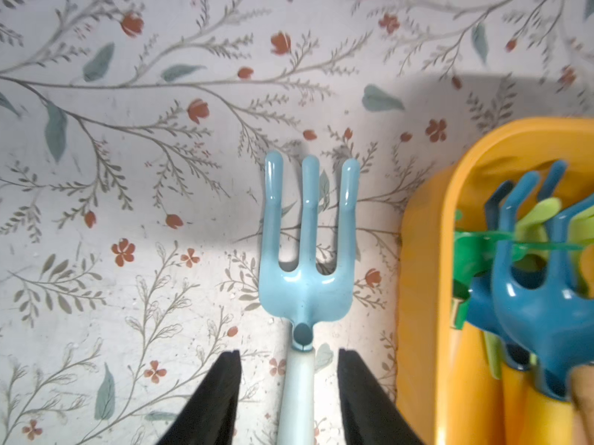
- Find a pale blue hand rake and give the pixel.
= [309, 266]
